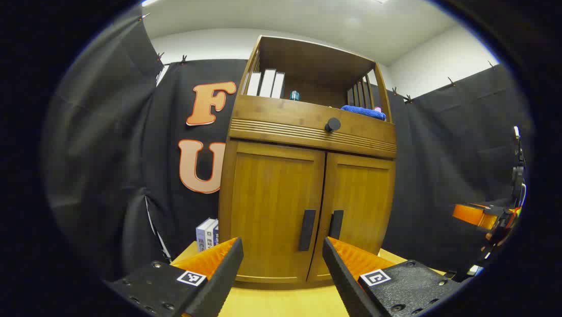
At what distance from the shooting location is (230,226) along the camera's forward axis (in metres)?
0.389

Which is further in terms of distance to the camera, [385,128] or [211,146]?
[211,146]

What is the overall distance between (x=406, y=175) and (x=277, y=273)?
1077mm

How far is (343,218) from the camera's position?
0.442m

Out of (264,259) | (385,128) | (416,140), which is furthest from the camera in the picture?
(416,140)

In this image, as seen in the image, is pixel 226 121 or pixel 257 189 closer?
pixel 257 189

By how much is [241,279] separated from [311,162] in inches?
19.23

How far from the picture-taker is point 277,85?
53.7cm

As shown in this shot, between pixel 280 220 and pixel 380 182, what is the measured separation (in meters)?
0.341

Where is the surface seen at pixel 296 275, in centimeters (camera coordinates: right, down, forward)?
(4.7, 43.2, 40.2)

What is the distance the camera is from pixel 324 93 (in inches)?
34.58

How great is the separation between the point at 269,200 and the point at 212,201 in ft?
1.748

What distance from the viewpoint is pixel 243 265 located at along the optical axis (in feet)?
1.276

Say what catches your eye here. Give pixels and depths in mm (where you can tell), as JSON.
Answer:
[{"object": "yellow table", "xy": [285, 311]}, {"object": "shoe cabinet", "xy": [311, 178], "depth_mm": 439}]

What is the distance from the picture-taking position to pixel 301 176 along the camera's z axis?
436 mm

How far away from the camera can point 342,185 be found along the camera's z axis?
0.451 metres

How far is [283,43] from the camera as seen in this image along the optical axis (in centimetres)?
58.1

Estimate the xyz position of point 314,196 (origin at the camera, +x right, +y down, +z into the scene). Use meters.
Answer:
(0.092, 0.118, 0.436)
